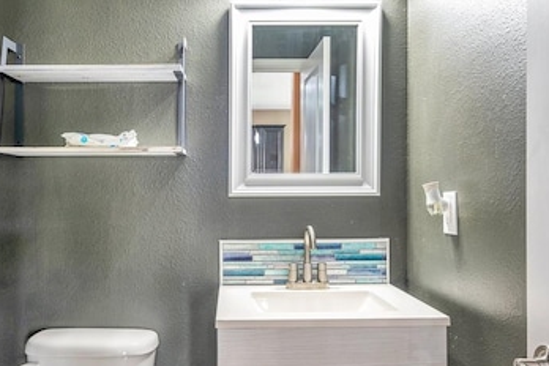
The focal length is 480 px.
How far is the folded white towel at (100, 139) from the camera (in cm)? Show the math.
Edge pixels: (61, 138), (138, 138)
True size ≈ 25.3 cm
Apparent size = 138 - 61 = 77 px
Distance from the camera = focal length × true size / apparent size = 480 × 25.3 / 77 = 157.7 cm
